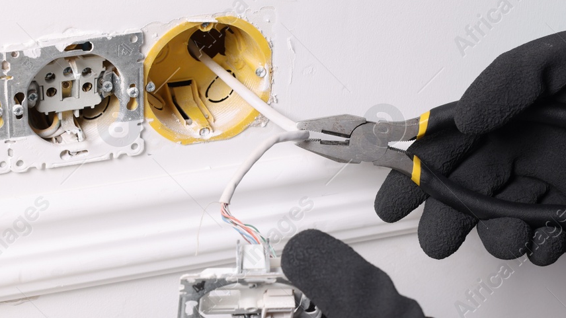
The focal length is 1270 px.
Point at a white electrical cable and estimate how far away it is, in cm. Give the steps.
Location: (242, 90)
Edge pixels: (188, 46), (295, 129)
Size in pixels = √((295 - 188)² + (129 - 46)²) = 135 px
Actual size ≈ 8.1 cm
Depth = focal length × actual size / size in pixels = 1270 × 8.1 / 135 = 76.2 cm
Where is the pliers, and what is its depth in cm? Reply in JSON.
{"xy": [432, 182], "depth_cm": 72.6}
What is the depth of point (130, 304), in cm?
80.3
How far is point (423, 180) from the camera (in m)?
0.726
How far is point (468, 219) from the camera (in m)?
0.746
